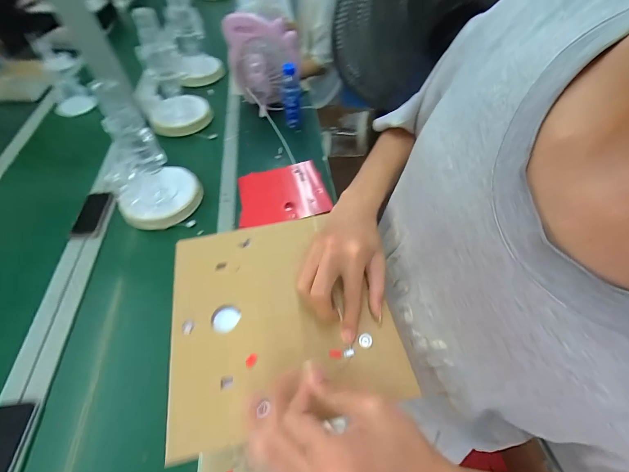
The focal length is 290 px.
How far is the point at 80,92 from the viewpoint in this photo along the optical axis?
1.19 metres

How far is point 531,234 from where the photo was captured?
158mm

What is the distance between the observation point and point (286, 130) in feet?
3.90

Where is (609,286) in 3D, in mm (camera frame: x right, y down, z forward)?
(141, 24, 137)

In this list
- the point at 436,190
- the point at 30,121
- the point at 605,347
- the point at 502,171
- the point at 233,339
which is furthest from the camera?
the point at 30,121

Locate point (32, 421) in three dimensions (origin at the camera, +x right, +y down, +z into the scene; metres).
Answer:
(-0.535, 0.352, 0.543)

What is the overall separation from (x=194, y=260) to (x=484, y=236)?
0.29 m

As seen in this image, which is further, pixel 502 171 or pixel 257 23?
pixel 257 23

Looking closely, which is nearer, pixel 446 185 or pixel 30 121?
pixel 446 185

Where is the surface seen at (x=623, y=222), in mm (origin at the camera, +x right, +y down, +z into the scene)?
(143, -6, 133)

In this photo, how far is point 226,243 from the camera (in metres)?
0.35

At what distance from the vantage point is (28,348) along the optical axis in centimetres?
61.0

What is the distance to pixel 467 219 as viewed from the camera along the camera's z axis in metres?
0.20

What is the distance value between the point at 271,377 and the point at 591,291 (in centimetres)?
23.7

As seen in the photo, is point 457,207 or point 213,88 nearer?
point 457,207

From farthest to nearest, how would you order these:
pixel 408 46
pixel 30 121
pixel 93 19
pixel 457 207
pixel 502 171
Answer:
pixel 30 121
pixel 93 19
pixel 408 46
pixel 457 207
pixel 502 171

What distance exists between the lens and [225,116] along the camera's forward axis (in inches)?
42.03

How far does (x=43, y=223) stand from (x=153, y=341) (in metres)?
0.66

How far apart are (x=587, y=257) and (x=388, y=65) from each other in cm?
68.5

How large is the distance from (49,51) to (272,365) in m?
1.94

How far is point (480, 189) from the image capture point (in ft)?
0.62

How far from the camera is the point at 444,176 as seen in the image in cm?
22.9

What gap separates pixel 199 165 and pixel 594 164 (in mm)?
1144
